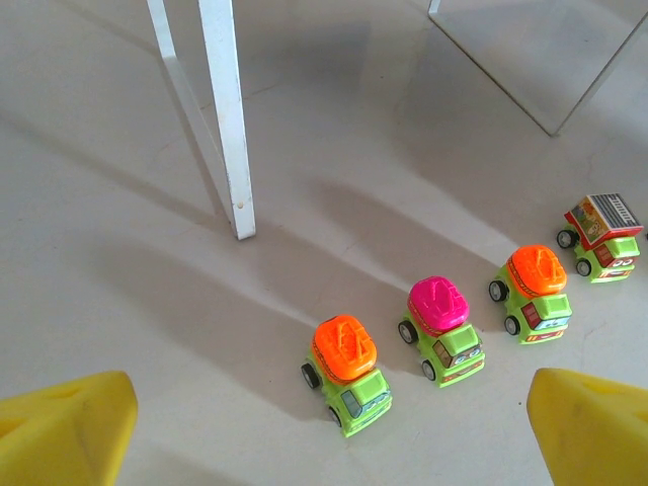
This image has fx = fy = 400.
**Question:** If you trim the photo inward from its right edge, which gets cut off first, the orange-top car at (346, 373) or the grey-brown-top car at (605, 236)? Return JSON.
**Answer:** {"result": "the grey-brown-top car"}

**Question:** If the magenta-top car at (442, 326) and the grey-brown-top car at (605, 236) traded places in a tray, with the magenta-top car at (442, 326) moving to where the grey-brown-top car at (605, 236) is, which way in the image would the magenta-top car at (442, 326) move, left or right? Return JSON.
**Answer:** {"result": "right"}

